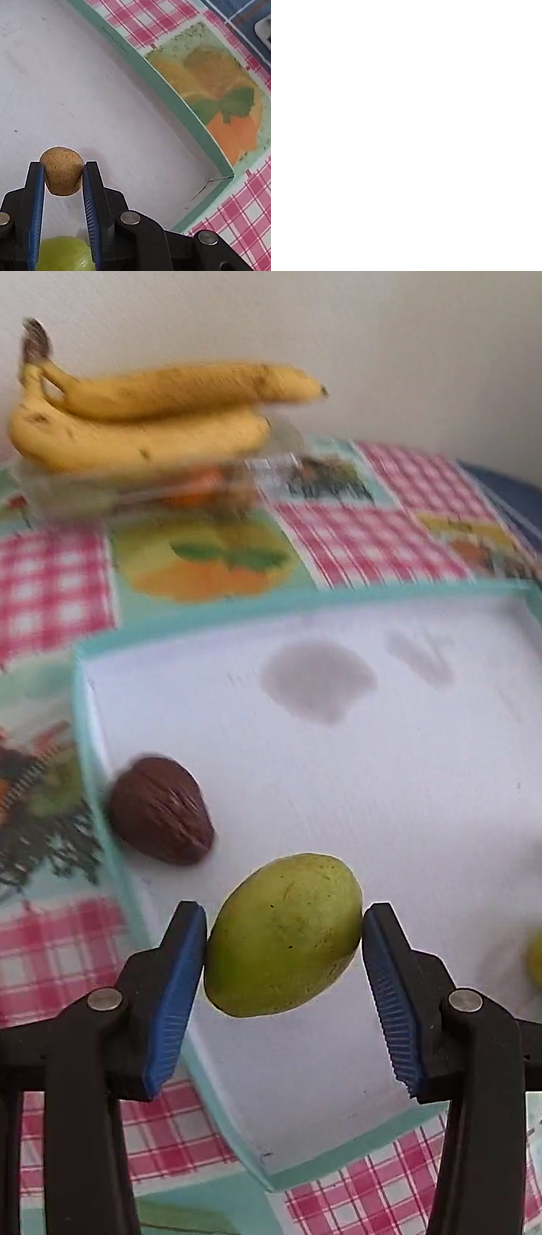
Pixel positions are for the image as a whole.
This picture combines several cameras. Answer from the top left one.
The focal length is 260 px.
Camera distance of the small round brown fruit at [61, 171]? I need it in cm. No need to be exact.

12 centimetres.

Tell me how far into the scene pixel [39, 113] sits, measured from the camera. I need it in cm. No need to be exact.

16 centimetres.

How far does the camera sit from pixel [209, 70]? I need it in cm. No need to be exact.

19 centimetres.

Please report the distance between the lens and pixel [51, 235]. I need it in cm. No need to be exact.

15 centimetres.

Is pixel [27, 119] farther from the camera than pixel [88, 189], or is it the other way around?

Pixel [27, 119].

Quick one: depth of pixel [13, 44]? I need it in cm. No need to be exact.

17 centimetres.

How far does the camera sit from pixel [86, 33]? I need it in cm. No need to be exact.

18 centimetres.

